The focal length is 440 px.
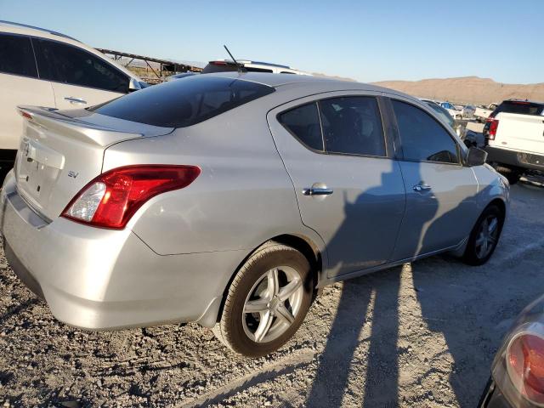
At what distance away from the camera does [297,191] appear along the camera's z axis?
2551 mm

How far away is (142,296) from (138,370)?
2.20ft

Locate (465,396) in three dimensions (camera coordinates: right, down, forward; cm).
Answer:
(117, 116, 262)

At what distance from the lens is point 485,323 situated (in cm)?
351

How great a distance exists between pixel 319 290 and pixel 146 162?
161 centimetres

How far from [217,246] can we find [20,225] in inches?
41.2

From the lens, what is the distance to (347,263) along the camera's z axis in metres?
3.09

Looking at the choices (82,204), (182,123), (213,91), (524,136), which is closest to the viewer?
(82,204)

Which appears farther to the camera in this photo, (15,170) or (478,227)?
(478,227)

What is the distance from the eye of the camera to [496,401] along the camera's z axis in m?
1.75

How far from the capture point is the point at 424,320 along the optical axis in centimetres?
344

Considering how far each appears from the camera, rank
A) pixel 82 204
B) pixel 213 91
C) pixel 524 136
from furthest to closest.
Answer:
pixel 524 136 > pixel 213 91 > pixel 82 204

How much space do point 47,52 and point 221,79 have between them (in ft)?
10.2

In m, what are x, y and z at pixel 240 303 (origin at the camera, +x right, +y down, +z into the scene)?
(-0.17, 0.56, 2.45)

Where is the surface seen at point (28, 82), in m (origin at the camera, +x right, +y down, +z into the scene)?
(-2.72, -1.35, 4.87)

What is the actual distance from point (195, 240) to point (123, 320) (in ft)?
1.68

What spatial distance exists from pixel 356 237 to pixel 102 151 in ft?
5.83

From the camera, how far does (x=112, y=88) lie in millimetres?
5688

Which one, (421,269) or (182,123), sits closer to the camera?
(182,123)

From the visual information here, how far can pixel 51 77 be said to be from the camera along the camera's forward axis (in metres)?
5.09

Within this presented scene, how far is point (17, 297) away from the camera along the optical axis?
3082mm

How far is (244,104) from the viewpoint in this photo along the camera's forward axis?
8.41 feet

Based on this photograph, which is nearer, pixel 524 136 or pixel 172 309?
pixel 172 309
